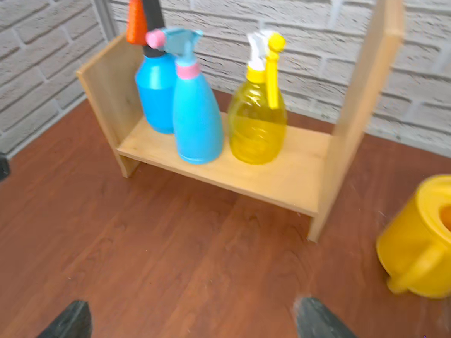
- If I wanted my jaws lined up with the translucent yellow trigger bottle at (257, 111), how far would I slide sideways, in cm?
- 8.0 centimeters right.
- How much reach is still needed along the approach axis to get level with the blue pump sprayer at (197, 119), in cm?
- ~30.2 centimeters.
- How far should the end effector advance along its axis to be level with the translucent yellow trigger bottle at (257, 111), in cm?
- ~29.0 centimeters.
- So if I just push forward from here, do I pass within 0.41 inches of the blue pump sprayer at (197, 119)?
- No.
